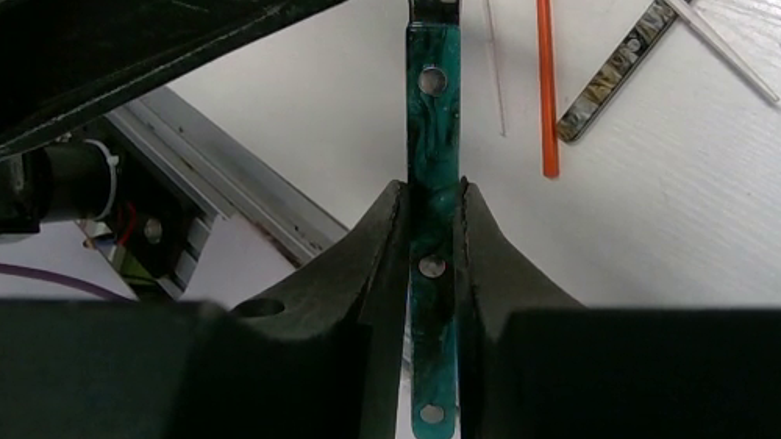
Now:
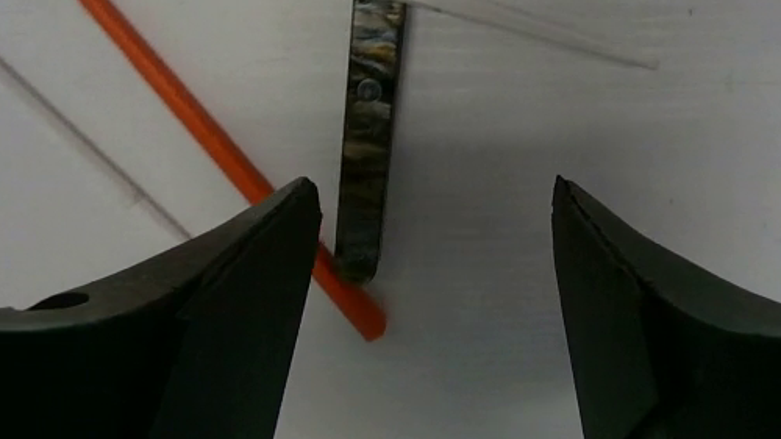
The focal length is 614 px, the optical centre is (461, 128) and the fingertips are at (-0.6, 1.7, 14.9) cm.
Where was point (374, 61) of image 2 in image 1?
[644, 33]
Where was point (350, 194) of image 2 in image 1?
[589, 90]
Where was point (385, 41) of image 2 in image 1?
[655, 26]
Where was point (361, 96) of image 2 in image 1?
[628, 46]
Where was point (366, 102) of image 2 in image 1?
[628, 50]
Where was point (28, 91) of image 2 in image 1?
out of view
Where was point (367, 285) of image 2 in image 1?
[564, 146]
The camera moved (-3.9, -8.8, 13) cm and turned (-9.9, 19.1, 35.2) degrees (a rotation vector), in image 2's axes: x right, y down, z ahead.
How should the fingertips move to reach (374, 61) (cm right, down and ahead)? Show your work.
Same point in image 1: (644, 33)
Lens distortion: small
Without the rotation = (644, 33) rotated by (9.9, -19.1, -35.2) degrees = (328, -101)
Disparity in y = -101 − 61 = -162 px
Pixels from centre = -101 − 128 = -229 px
Depth = (focal length × move down − pixels from centre × move ahead) ÷ disparity = (614 × (-8.8) − (-229) × 13) ÷ (-162) = (-5403.2 − (-2977)) ÷ (-162) = -2426.2 ÷ (-162) = 15.0 cm
Right of the camera = (x − centre x) × depth ÷ focal length = (374 − 461) × 15.0 ÷ 614 = -2.1 cm
Down from the camera = (y − centre y) × depth ÷ focal length = (61 − 128) × 15.0 ÷ 614 = -1.6 cm
Offset = (right, down, depth) − fingertips = (-2.1, -1.6, 15.0) − (-0.6, 1.7, 14.9) = (-1.5, -3.3, 0.1) cm
Between the fingers? no
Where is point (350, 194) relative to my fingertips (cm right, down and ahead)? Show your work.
Same point in image 1: (589, 90)
Lens distortion: small
Without the rotation = (589, 90) rotated by (9.9, -19.1, -35.2) degrees = (316, -20)
Disparity in y = -20 − 194 = -214 px
Pixels from centre = -20 − 128 = -148 px
Depth = (focal length × move down − pixels from centre × move ahead) ÷ disparity = (614 × (-8.8) − (-148) × 13) ÷ (-214) = (-5403.2 − (-1924)) ÷ (-214) = -3479.2 ÷ (-214) = 16.3 cm
Right of the camera = (x − centre x) × depth ÷ focal length = (350 − 461) × 16.3 ÷ 614 = -2.9 cm
Down from the camera = (y − centre y) × depth ÷ focal length = (194 − 128) × 16.3 ÷ 614 = 1.8 cm
Offset = (right, down, depth) − fingertips = (-2.9, 1.8, 16.3) − (-0.6, 1.7, 14.9) = (-2.3, 0.1, 1.4) cm
Between the fingers? maybe
